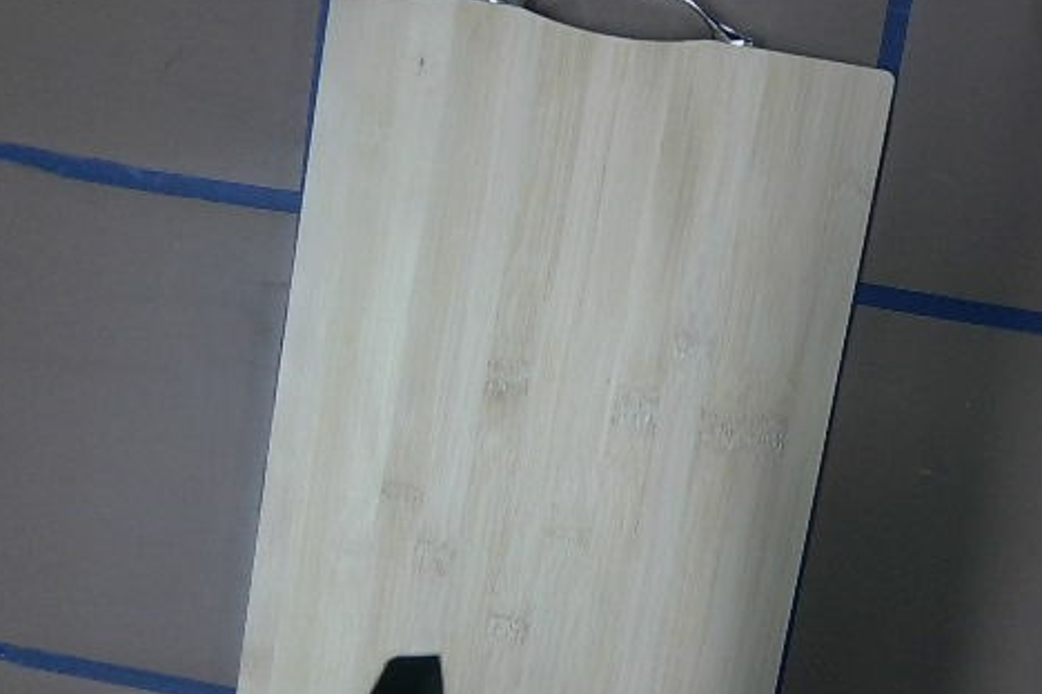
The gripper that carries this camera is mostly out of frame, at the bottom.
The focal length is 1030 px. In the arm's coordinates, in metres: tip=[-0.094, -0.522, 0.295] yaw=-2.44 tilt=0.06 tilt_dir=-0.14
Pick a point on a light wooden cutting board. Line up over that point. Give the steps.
Light wooden cutting board: pixel (582, 241)
Spot straight below the gripper: (731, 396)
Gap right in the picture ≈ -0.063 m
Gap up in the picture ≈ 0.071 m
Picture right, in the arm's axes = (cos(yaw), sin(yaw)) = (cos(-2.44), sin(-2.44)) = (-0.764, -0.645)
Picture up, in the arm's axes = (-sin(yaw), cos(yaw)) = (0.645, -0.764)
Move = gap right * picture right + gap up * picture up = -0.063 * (-0.764, -0.645) + 0.071 * (0.645, -0.764) = (0.094, -0.014) m
Target = tip + move = (-0.094, -0.522) + (0.094, -0.014) = (0.000, -0.536) m
Length of the move = sqrt(0.094^2 + (-0.014)^2) = 0.095 m
Already lined up (within 0.02 m)? 0.095 >= 0.02, so no
